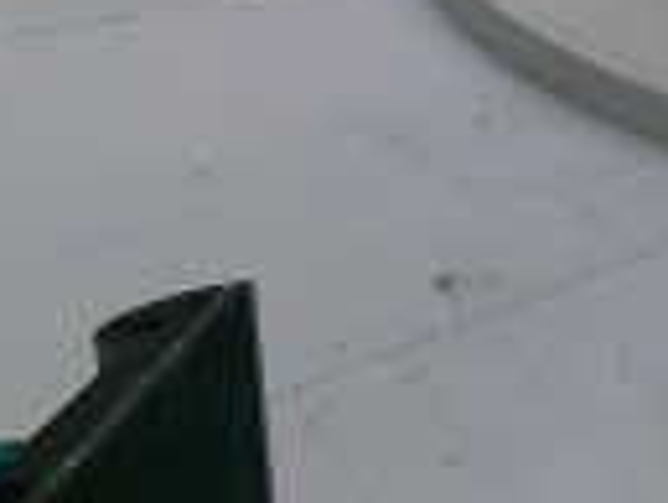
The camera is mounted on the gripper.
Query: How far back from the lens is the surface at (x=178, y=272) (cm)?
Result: The camera is 21.9 cm from the surface at (x=178, y=272).
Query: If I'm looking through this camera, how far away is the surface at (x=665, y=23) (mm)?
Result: 285 mm from the camera.
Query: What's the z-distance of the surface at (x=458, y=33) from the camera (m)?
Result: It's 0.296 m away.
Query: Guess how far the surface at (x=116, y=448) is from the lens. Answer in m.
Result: Roughly 0.082 m.
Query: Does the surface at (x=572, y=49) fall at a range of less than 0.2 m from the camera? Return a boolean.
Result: False
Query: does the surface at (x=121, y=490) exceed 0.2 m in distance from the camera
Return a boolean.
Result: False
